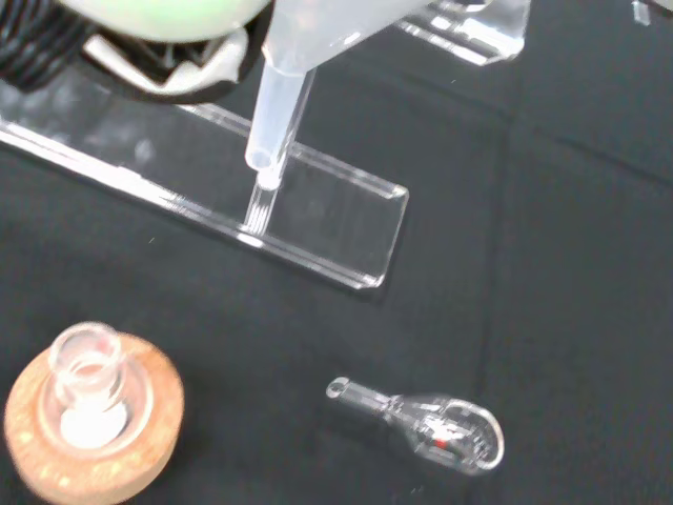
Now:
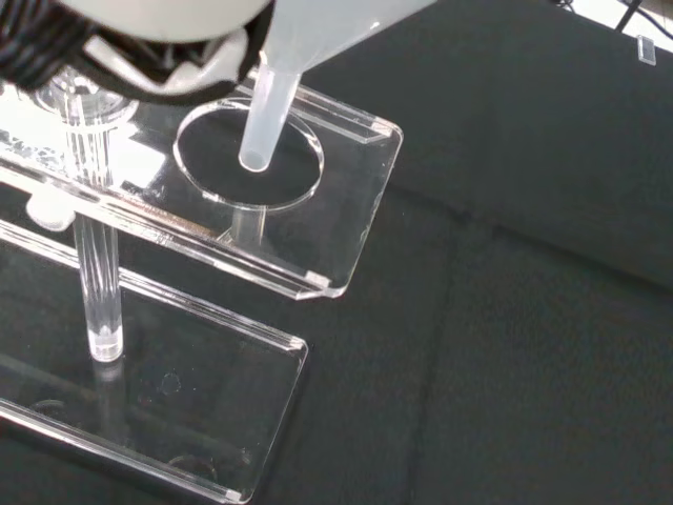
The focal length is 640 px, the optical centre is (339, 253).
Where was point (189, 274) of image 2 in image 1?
[315, 140]
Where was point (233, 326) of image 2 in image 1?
[351, 179]
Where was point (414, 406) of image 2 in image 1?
[487, 240]
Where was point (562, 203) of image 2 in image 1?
[584, 115]
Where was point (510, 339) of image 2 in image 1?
[553, 203]
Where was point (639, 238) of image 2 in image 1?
[645, 144]
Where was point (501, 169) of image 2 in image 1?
[536, 88]
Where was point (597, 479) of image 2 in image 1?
[623, 297]
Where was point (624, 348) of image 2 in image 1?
[637, 217]
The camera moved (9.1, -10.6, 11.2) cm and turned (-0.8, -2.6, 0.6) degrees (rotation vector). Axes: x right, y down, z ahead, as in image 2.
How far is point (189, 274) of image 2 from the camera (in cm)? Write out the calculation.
Same point in image 1: (315, 140)
Lens distortion: small
Without the rotation = (315, 140) rotated by (0.8, 2.6, -0.6) degrees = (343, 131)
Disparity in x = 343 − 189 = 154 px
Pixels from centre = 343 − 339 = 4 px
Depth = (focal length × move right − pixels from centre × move ahead) ÷ disparity = (640 × 9.1 − 4 × 11.2) ÷ 154 = (5824 − 44.8) ÷ 154 = 5779.2 ÷ 154 = 37.5 cm
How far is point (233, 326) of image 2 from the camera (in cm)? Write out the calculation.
Same point in image 1: (351, 179)
Lens distortion: small
Without the rotation = (351, 179) rotated by (0.8, 2.6, -0.6) degrees = (379, 170)
Disparity in y = 170 − 326 = -156 px
Pixels from centre = 170 − 253 = -83 px
Depth = (focal length × move down − pixels from centre × move ahead) ÷ disparity = (640 × (-10.6) − (-83) × 11.2) ÷ (-156) = (-6784 − (-929.6)) ÷ (-156) = -5854.4 ÷ (-156) = 37.5 cm
